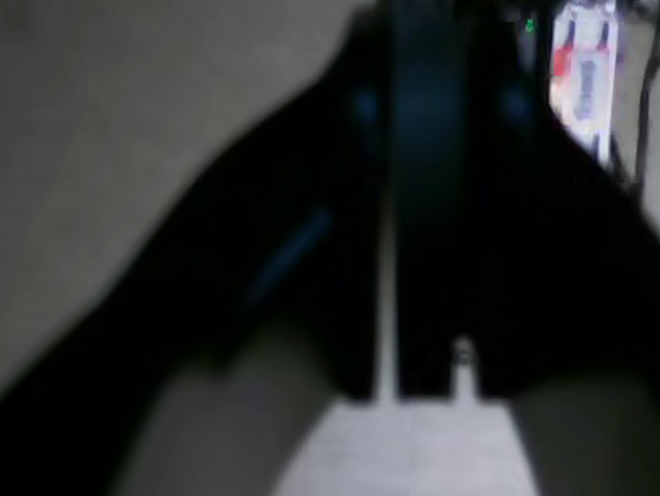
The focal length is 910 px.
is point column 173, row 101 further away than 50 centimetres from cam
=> yep
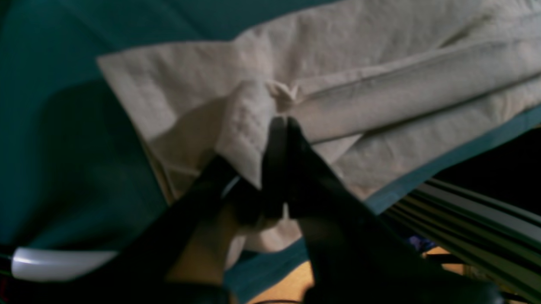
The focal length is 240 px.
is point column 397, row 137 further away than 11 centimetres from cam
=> yep
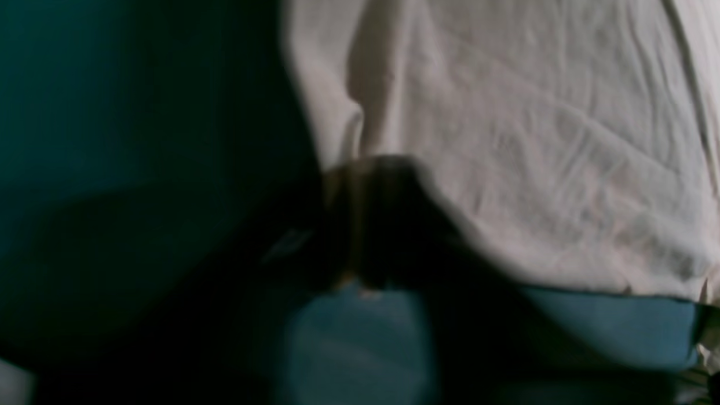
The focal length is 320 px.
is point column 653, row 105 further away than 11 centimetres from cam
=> yep
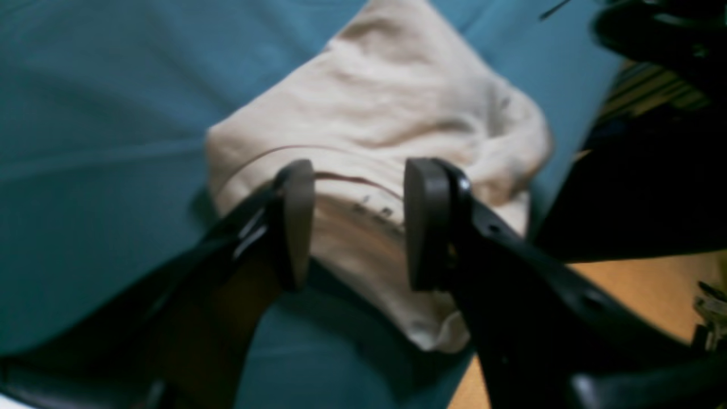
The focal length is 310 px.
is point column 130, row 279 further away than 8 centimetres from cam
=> yep
